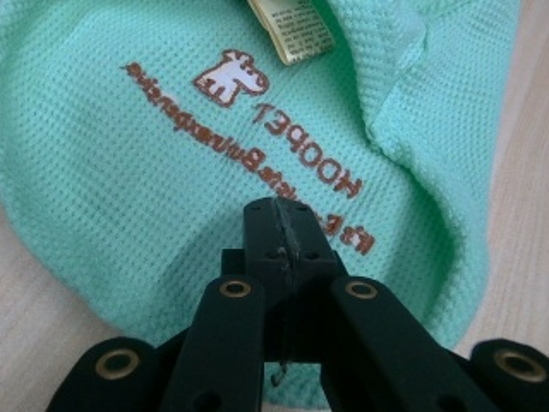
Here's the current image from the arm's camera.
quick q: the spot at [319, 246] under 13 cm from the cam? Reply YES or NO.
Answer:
YES.
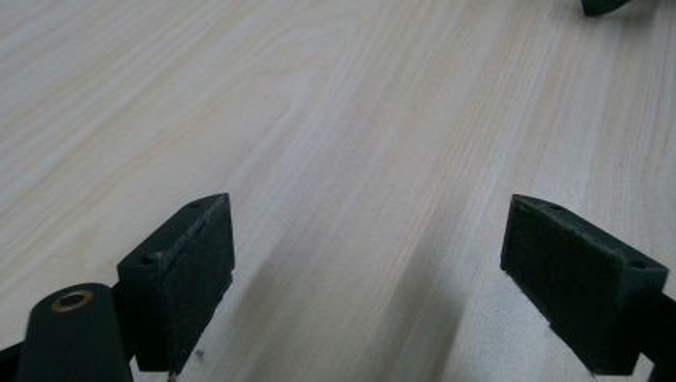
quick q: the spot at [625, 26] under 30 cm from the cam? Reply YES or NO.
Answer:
YES.
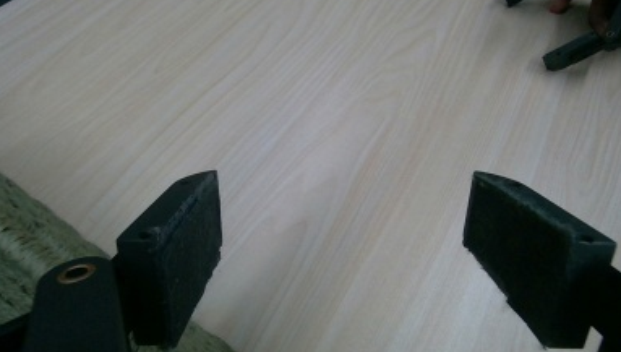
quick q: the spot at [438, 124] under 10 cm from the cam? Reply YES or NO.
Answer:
NO.
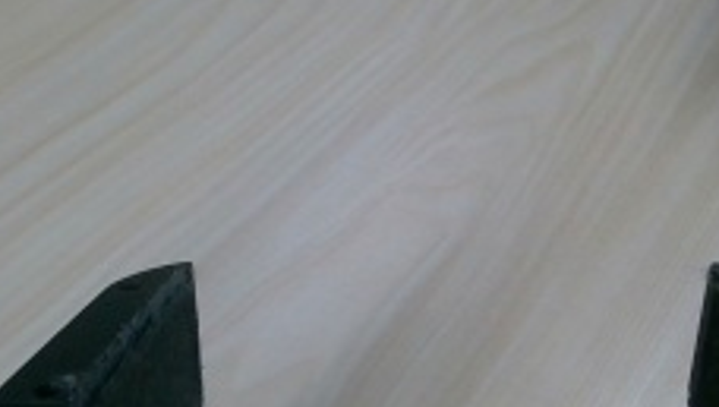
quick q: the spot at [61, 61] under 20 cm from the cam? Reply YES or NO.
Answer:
NO.
